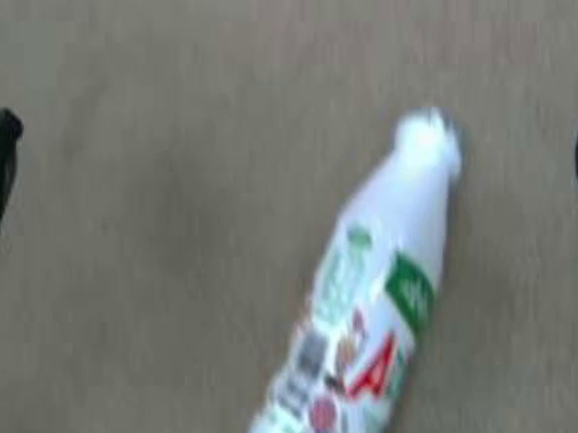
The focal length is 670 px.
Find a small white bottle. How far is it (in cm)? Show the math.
Position in the image: (356, 335)
Endpoints: (309, 293), (421, 338)
Size in pixels = sqrt((421 - 309)^2 + (338 - 293)^2) = 121 px
Real size ≈ 4.6 cm
Depth = focal length * real size / size in pixels = 670 * 4.6 / 121 = 25.5 cm
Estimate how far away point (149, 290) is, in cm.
31.7
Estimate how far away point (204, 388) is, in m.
0.30
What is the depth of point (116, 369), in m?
0.31
